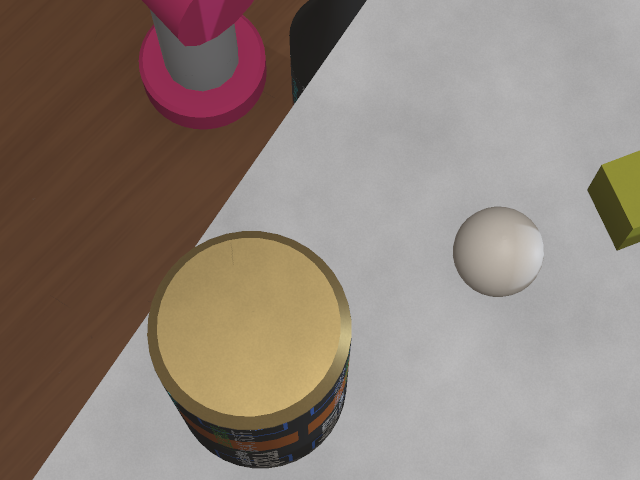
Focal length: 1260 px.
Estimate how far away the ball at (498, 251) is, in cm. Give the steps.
True span ≈ 3.9 cm
Edge pixels: (453, 251), (543, 251)
Span in pixels = 543 - 453 = 90 px
Distance = focal length · true span / span in pixels = 1260 · 3.9 / 90 = 54.6 cm
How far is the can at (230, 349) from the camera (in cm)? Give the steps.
True span ≈ 7.2 cm
Edge pixels: (149, 349), (349, 349)
Span in pixels = 349 - 149 = 200 px
Distance = focal length · true span / span in pixels = 1260 · 7.2 / 200 = 45.4 cm
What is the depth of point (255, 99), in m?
1.142
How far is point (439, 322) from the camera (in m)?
0.567
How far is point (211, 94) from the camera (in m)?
1.119
